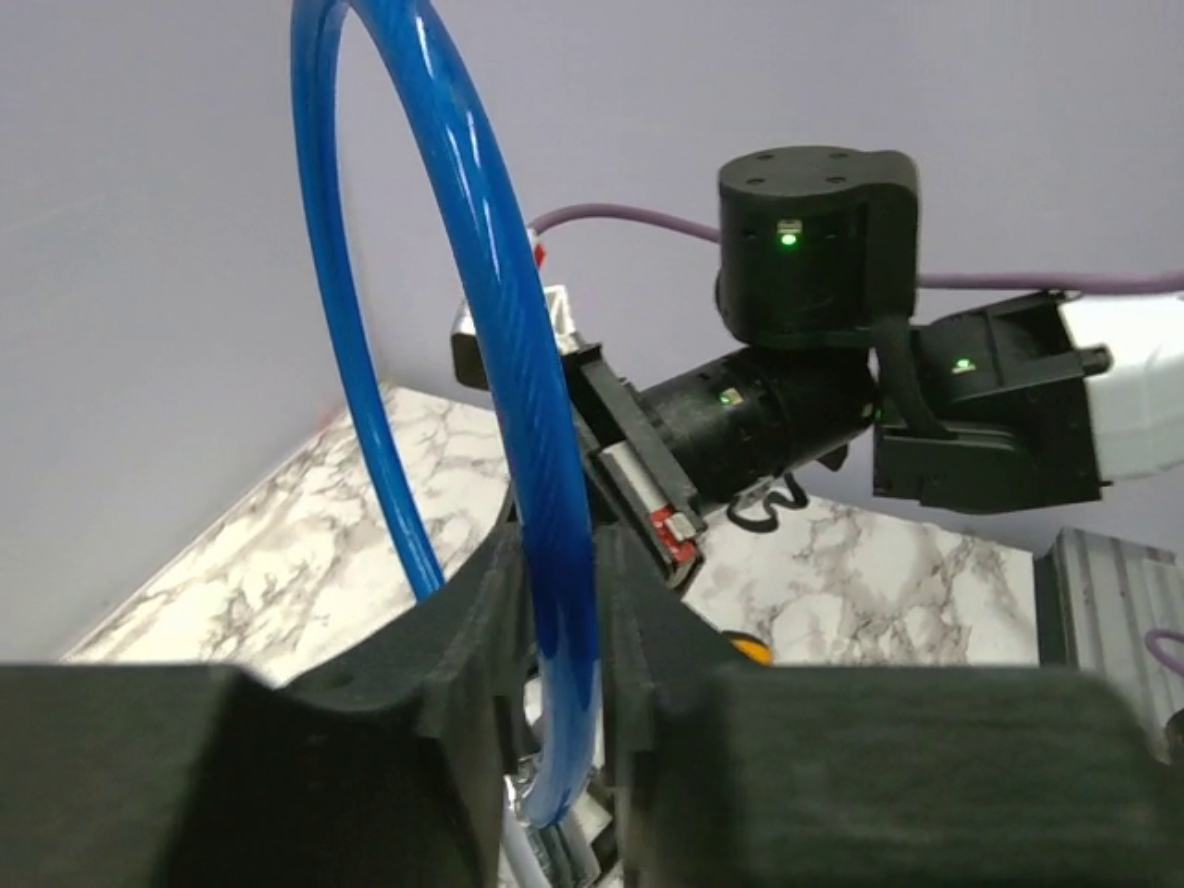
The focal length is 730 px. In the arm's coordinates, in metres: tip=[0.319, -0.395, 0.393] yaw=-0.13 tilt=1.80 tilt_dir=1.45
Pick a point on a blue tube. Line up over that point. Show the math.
Blue tube: pixel (457, 147)
Going straight down, the gripper lands at: (565, 544)
Offset right in the picture: about -0.015 m
Offset up in the picture: about 0.008 m
Picture right, in the arm's axes = (cos(yaw), sin(yaw)) = (cos(-0.13), sin(-0.13)) = (0.992, -0.130)
Picture up, in the arm's axes = (-sin(yaw), cos(yaw)) = (0.130, 0.992)
Move = offset right * picture right + offset up * picture up = -0.015 * (0.992, -0.130) + 0.008 * (0.130, 0.992) = (-0.014, 0.010) m
New position = tip + move = (0.319, -0.395) + (-0.014, 0.010) = (0.305, -0.385) m
Distance to move = sqrt((-0.014)^2 + 0.010^2) = 0.017 m
Lined up before the move (within 0.02 m)? 0.017 < 0.02, so yes
